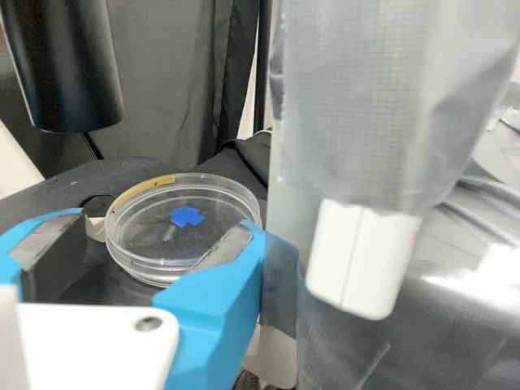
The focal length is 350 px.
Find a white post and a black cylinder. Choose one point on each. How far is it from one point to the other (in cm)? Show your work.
White post: pixel (361, 259), depth ≈ 7.8 cm
Black cylinder: pixel (64, 73), depth ≈ 16.3 cm
Difference across the image ≈ 13.2 cm
Depth difference = 16.3 - 7.8 = 8.5 cm
Total distance = √(difference across the image² + depth difference²) = √(13.2² + 8.5²) = 15.7 cm
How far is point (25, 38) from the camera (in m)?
0.154
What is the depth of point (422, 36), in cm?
6.2
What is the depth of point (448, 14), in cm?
6.0
